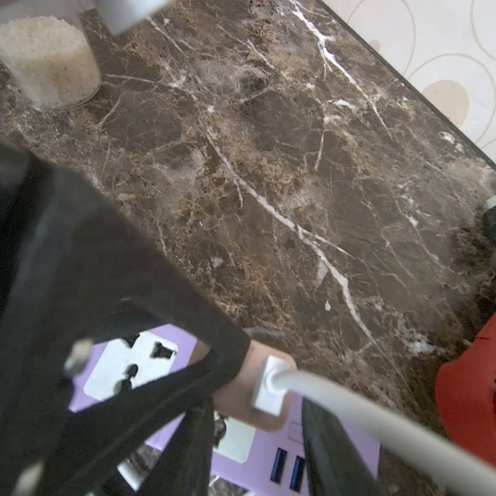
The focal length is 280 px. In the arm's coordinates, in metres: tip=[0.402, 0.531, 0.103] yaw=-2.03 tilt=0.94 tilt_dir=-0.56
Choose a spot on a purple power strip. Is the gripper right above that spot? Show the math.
Purple power strip: at (249, 474)
Going straight down, the gripper lands at: (259, 404)
Error right in the image: about 0.003 m
Error up in the image: about -0.028 m
Image right, in the arm's axes = (cos(yaw), sin(yaw)) = (cos(-2.03), sin(-2.03)) = (-0.443, -0.896)
Image up, in the arm's axes = (-sin(yaw), cos(yaw)) = (0.896, -0.443)
Move = error right * image right + error up * image up = 0.003 * (-0.443, -0.896) + (-0.028) * (0.896, -0.443) = (-0.026, 0.010) m
Target = tip + move = (0.402, 0.531) + (-0.026, 0.010) = (0.376, 0.541) m
Distance to move = sqrt((-0.026)^2 + 0.010^2) = 0.028 m
Lined up (within 0.02 m)? 0.028 >= 0.02, so no
